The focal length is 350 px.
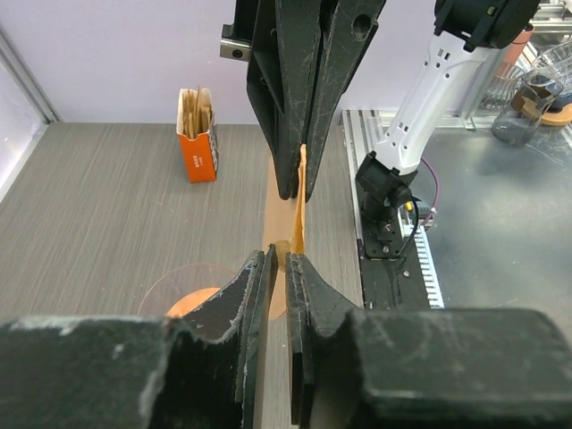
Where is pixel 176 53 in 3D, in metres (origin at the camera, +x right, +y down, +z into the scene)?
(-0.236, -0.349, 0.745)

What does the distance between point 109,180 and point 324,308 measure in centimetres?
75.8

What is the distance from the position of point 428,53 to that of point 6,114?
84.6 cm

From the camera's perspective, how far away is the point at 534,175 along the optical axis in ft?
2.404

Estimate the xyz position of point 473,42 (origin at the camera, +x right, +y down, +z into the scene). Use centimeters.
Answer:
(21.7, -20.3, 40.5)

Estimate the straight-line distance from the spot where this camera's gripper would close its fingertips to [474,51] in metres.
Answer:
0.408

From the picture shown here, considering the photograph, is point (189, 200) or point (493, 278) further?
point (189, 200)

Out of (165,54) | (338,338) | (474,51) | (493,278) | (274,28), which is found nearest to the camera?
(338,338)

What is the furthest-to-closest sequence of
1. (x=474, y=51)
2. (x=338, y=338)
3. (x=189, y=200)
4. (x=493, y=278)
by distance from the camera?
(x=189, y=200) > (x=493, y=278) > (x=474, y=51) > (x=338, y=338)

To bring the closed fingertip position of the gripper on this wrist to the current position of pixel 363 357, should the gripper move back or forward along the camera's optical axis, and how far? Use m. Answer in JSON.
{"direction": "back", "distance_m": 0.114}

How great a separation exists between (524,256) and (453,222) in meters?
0.130

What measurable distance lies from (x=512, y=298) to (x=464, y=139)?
15.13 inches

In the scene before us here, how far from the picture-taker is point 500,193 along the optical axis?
2.312 ft

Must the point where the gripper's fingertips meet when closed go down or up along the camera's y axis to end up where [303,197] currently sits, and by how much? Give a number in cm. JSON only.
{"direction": "up", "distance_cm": 2.7}

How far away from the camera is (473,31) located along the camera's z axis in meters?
0.402

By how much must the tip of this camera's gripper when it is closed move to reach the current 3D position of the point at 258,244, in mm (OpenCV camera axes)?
(-48, 33, 489)

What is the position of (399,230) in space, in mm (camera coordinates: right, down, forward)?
(206, 25, 643)

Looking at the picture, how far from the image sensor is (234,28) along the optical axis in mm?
192

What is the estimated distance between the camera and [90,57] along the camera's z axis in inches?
29.60

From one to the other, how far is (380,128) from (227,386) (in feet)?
2.733

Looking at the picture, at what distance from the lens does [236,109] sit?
85.9 centimetres

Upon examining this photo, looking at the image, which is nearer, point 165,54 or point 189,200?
point 189,200

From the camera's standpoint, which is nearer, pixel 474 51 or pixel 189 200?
pixel 474 51

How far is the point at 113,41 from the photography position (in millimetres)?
725

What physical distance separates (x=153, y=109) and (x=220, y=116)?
0.164 m

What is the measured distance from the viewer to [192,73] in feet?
2.569

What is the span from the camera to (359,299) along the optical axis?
57.6 cm
